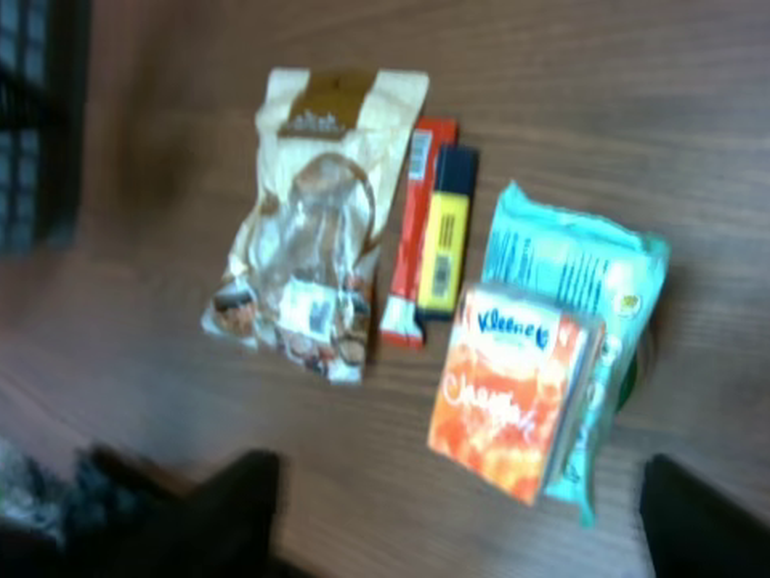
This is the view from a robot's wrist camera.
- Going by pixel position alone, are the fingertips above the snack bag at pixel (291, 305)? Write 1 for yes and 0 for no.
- 0
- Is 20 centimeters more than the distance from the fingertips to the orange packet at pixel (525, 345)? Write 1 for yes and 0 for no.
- 1
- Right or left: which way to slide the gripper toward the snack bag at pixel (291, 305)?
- left
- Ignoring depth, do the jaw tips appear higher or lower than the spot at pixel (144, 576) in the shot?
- higher
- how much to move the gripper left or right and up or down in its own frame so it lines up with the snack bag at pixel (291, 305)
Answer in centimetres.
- left 12.7 centimeters; down 10.0 centimeters
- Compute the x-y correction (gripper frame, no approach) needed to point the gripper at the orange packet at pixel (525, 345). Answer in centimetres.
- right 2.3 centimeters; down 2.8 centimeters
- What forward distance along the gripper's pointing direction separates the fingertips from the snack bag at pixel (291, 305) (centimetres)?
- 26.8 centimeters
